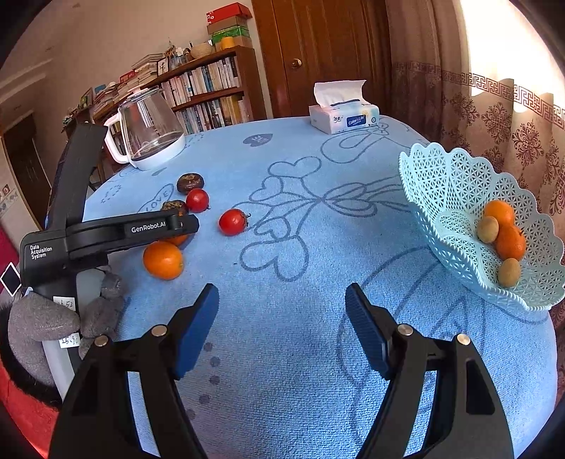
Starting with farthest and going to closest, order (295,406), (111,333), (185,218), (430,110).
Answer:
(430,110)
(185,218)
(111,333)
(295,406)

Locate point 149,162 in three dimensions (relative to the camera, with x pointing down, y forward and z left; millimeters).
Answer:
(-160, 420, 303)

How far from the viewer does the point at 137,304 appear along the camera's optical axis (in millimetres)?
166

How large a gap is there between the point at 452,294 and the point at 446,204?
0.118 m

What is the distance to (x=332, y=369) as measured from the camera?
0.112 m

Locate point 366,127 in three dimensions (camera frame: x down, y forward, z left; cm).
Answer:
(-21.7, 39.1, -18.0)

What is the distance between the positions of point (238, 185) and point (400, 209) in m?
0.208

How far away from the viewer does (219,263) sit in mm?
193

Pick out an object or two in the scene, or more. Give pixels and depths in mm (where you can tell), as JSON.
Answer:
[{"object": "tissue box", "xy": [344, 118], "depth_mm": 368}, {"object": "pale blue lattice basket", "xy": [456, 184], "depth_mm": 194}, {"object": "orange", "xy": [163, 260], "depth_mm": 170}, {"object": "glass kettle", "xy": [148, 129]}]

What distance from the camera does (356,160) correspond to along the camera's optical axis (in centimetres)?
29.1

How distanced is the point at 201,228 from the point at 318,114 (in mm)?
330

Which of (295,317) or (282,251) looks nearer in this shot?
(295,317)

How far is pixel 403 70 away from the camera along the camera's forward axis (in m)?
0.692

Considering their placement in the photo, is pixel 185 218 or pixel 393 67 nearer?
pixel 185 218

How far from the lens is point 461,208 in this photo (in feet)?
0.618

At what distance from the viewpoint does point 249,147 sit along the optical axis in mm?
384

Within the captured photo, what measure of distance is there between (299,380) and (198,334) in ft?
0.232

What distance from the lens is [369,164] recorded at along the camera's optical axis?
0.912 feet
